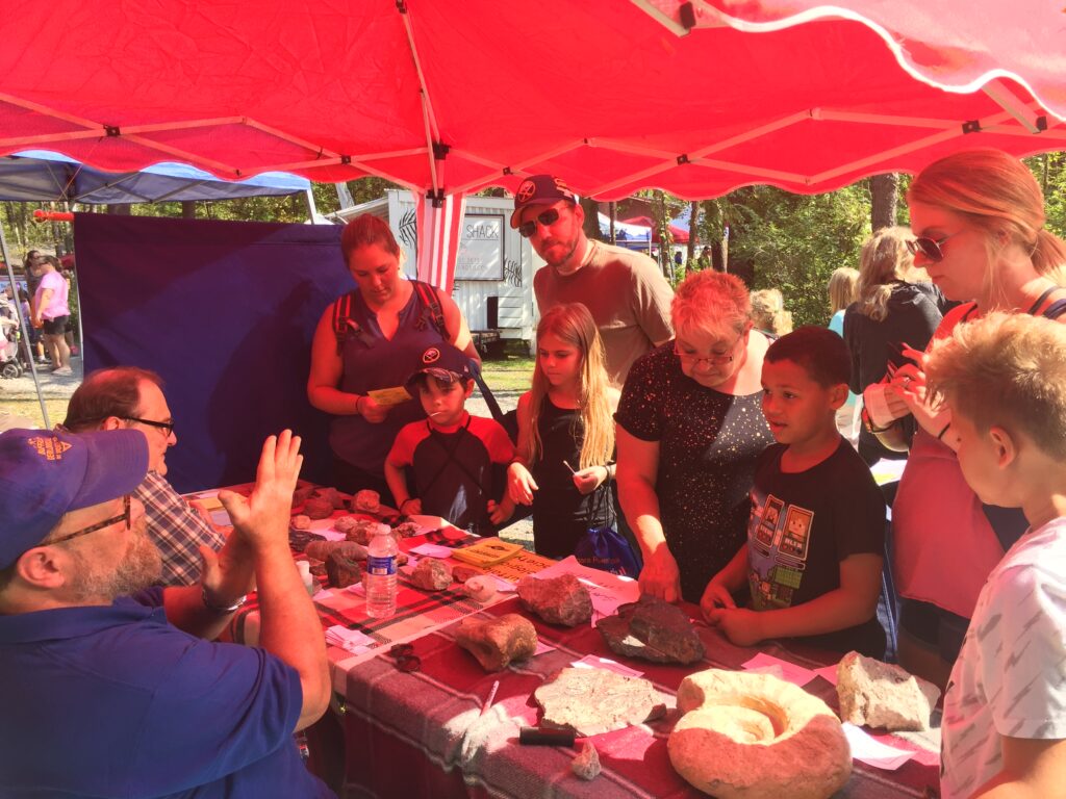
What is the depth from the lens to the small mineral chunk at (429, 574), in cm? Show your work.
Opposite edges: (410, 574), (452, 575)
Physical size across the view ≈ 14.4 cm
Size in the image = √((452 − 410)² + (575 − 574)²) = 42 px
Focal length ≈ 740 px
Distance from the camera = focal length × physical size / size in the image = 740 × 14.4 / 42 = 253.7 cm
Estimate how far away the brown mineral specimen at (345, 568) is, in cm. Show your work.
Opposite edges: (339, 549), (339, 588)
Physical size across the view ≈ 13.8 cm
Size in the image = 588 − 549 = 39 px
Distance from the camera = focal length × physical size / size in the image = 740 × 13.8 / 39 = 261.8 cm
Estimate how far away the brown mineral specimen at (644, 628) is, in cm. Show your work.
Opposite edges: (596, 625), (702, 643)
Physical size across the view ≈ 29.5 cm
Size in the image = √((702 − 596)² + (643 − 625)²) = 108 px
Distance from the camera = focal length × physical size / size in the image = 740 × 29.5 / 108 = 202.1 cm
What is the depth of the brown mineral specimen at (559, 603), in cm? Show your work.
Opposite edges: (520, 600), (592, 601)
Physical size across the view ≈ 22.0 cm
Size in the image = √((592 − 520)² + (601 − 600)²) = 72 px
Distance from the camera = focal length × physical size / size in the image = 740 × 22.0 / 72 = 226.1 cm
